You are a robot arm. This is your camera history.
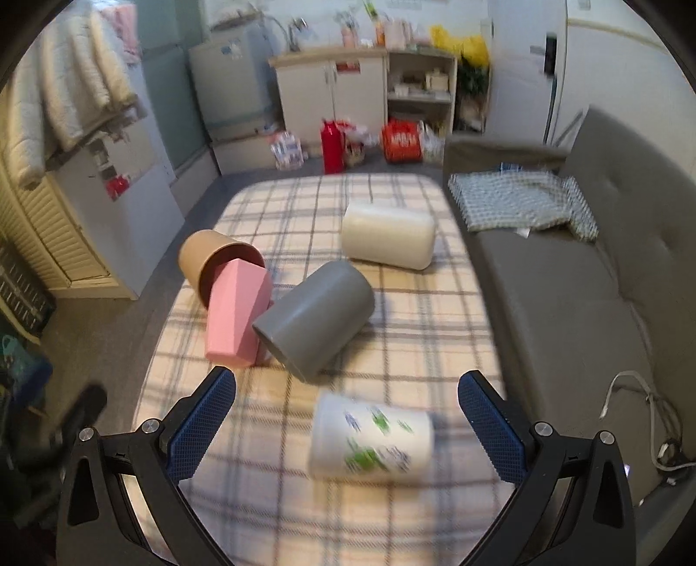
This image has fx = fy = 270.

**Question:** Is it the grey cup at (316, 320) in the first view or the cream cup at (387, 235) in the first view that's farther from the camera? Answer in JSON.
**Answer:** {"estimate": "cream cup"}

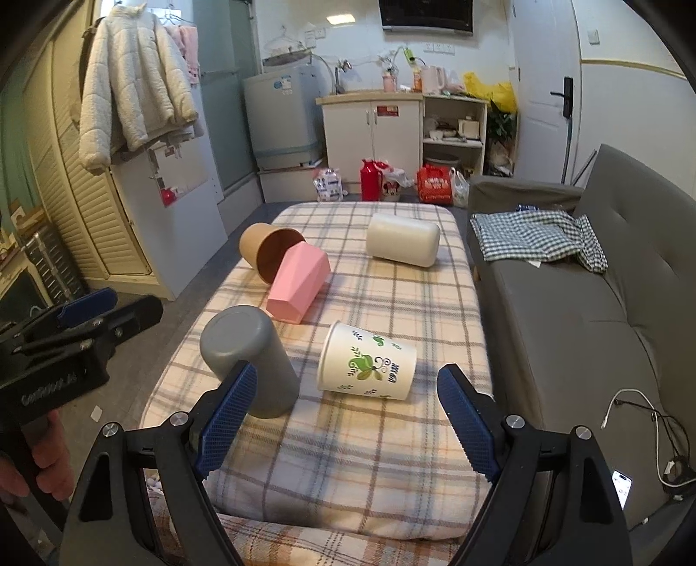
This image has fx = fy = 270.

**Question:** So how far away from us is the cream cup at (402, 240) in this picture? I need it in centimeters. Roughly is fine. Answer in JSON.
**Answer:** {"estimate_cm": 38}

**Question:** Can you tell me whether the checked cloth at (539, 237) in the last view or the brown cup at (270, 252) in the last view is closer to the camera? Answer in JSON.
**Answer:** {"estimate": "brown cup"}

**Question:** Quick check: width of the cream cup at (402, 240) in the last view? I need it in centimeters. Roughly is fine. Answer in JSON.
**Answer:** {"estimate_cm": 7}

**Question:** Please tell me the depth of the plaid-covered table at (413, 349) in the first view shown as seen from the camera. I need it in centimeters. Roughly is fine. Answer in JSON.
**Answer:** {"estimate_cm": 26}

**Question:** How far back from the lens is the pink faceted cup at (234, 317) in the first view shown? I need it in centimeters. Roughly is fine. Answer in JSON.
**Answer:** {"estimate_cm": 23}

